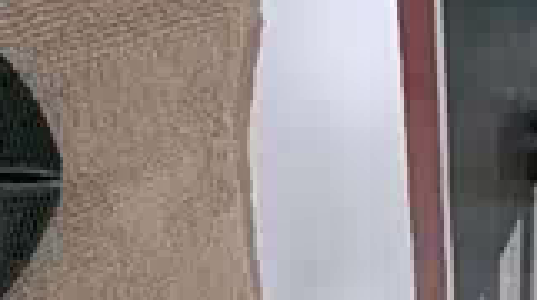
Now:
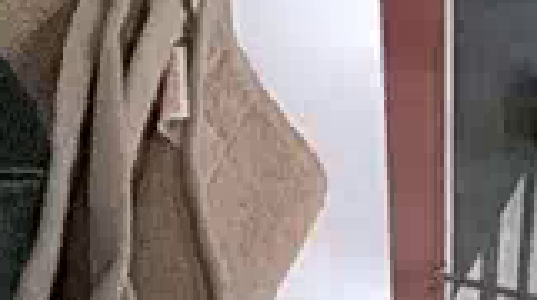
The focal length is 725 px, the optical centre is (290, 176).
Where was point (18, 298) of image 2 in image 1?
moved
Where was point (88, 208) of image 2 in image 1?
moved
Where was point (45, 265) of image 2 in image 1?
moved
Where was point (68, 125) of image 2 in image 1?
moved
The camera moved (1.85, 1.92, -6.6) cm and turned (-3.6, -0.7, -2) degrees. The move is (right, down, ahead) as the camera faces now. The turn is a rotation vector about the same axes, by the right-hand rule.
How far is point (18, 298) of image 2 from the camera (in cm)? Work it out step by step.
In image 1: it moved, so can't triangulate
Estimated depth ≈ 22.4 cm
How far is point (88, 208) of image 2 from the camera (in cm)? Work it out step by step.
In image 1: it moved, so can't triangulate
Estimated depth ≈ 23.9 cm
